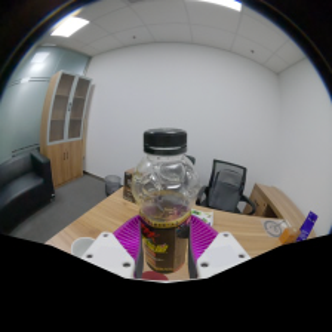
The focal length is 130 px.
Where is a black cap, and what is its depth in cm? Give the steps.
Location: (165, 141)
Edge pixels: (165, 129), (165, 154)
Span in pixels = 154 − 129 = 25 px
Actual span ≈ 1.8 cm
Depth = focal length × actual span / span in pixels = 130 × 1.8 / 25 = 9.4 cm
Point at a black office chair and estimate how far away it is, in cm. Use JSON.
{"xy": [224, 186], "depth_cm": 117.3}
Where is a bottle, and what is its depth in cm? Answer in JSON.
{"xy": [165, 200], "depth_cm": 9.2}
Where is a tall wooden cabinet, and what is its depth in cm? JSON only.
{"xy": [65, 126], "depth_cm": 152.9}
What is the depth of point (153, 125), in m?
1.719
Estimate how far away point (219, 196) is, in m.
1.169
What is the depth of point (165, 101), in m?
1.601
